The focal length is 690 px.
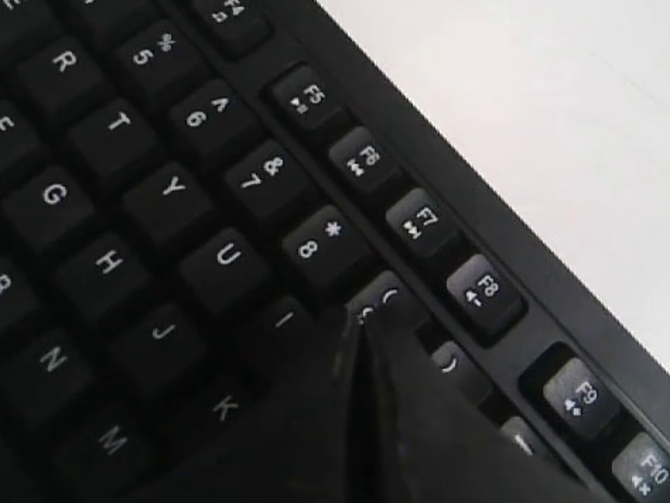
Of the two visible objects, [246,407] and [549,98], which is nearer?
[246,407]

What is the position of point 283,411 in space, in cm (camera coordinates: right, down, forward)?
(-0.6, 1.8, 8.2)

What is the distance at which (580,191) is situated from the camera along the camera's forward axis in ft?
0.595

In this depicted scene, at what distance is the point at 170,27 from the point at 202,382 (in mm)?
79

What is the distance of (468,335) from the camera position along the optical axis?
0.483 feet

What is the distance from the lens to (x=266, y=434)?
77 millimetres

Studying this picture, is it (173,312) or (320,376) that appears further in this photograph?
(173,312)

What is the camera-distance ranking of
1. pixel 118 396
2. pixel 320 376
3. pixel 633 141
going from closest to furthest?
pixel 320 376 < pixel 118 396 < pixel 633 141

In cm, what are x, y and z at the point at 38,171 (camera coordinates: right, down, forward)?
(-6.2, -1.7, 14.8)

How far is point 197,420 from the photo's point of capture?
0.451 feet

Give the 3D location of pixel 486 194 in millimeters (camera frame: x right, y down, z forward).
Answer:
(34, -13, 156)

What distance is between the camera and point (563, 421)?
0.143 meters

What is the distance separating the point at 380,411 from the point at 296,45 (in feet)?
0.339

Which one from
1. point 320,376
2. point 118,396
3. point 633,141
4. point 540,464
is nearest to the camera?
point 540,464

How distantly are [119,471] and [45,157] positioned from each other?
0.215 ft

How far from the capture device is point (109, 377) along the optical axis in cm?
13.8

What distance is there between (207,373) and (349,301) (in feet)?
0.104

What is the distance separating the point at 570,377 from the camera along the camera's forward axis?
0.475 ft

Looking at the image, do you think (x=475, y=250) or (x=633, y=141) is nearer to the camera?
(x=475, y=250)

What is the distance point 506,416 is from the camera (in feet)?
0.472

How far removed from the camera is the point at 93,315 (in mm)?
141

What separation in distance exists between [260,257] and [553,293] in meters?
0.064

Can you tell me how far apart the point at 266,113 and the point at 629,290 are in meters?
0.101
